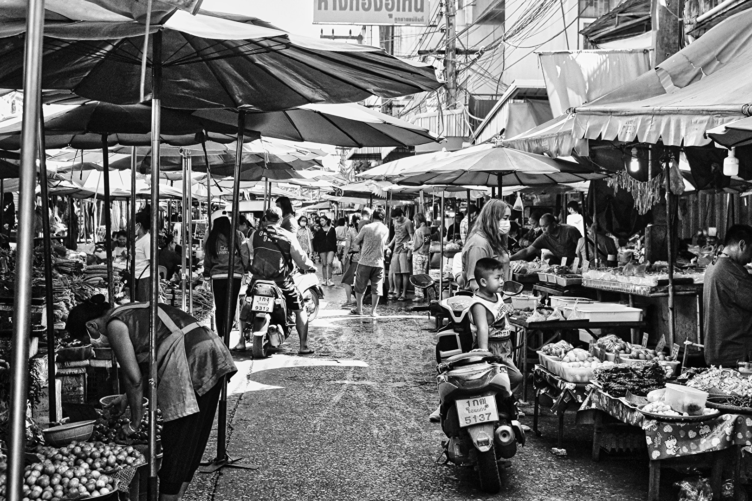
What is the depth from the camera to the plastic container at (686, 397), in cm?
553.9
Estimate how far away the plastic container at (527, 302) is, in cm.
992.2
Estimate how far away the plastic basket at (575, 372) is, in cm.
686.7
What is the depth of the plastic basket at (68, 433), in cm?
445.7
